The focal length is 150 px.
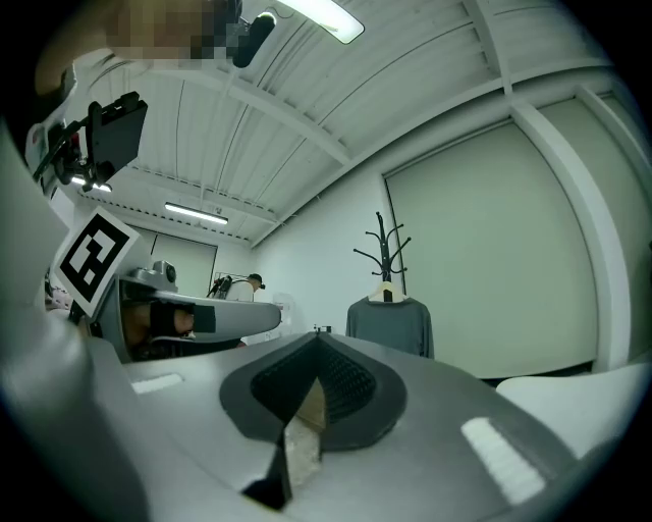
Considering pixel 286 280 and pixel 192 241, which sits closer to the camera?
pixel 286 280

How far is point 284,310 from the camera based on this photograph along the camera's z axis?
220.8 centimetres

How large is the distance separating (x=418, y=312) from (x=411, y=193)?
1.203m

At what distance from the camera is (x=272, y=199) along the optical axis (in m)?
2.594

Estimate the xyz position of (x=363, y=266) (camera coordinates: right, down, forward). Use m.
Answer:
(0.381, 0.096, 1.520)

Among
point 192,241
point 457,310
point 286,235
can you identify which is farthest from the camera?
point 192,241

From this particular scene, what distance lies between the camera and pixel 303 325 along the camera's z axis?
2.057 metres

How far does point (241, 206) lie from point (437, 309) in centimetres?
320.4

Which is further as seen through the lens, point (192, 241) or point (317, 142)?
point (192, 241)

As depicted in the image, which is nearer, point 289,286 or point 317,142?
point 317,142

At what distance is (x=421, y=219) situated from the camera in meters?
1.259

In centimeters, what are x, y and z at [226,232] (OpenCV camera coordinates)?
(-278.7, -68.0, 389.6)

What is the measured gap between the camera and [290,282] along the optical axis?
250.0cm

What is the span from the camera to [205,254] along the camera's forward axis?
12.039 feet

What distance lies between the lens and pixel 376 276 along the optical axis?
1385mm

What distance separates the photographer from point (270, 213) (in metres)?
2.957

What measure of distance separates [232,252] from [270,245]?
4.899 ft

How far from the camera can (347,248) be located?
1.712 metres

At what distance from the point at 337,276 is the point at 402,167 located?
4.691 feet

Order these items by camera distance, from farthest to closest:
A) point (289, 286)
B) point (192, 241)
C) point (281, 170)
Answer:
point (192, 241) → point (289, 286) → point (281, 170)

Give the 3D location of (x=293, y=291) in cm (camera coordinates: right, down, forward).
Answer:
(-50.0, 54.3, 239.4)

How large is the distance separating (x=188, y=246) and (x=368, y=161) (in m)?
4.718

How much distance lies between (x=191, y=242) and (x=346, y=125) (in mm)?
4608
